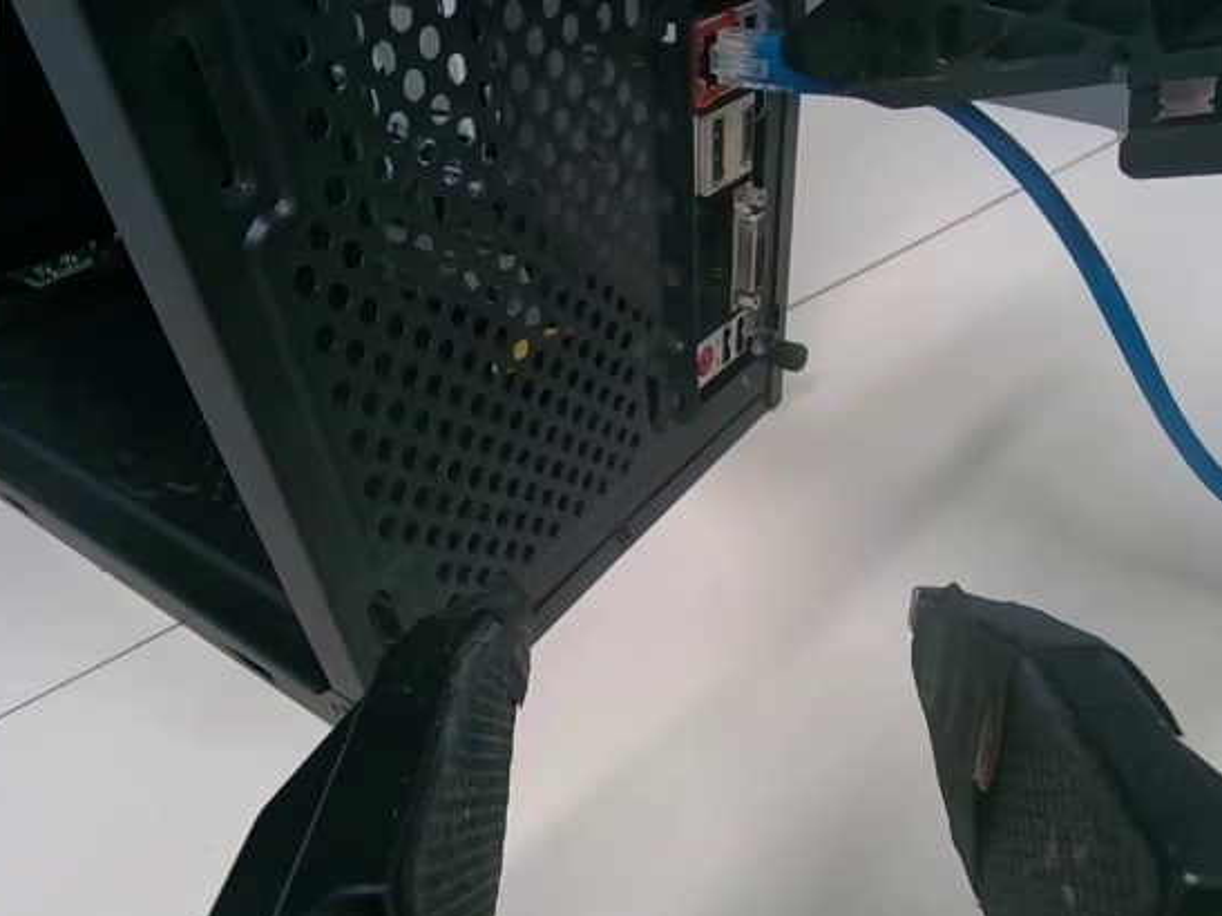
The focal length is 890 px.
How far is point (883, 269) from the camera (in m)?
0.395
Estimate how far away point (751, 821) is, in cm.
19.9
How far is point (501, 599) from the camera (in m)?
0.102
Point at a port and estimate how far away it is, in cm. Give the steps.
Pixel: (722, 132)
Endpoints: (727, 103), (727, 186)
Size in the image = 186 - 103 = 83 px
True size: about 2.2 cm
Depth = focal length * true size / size in the image = 890 * 2.2 / 83 = 23.6 cm
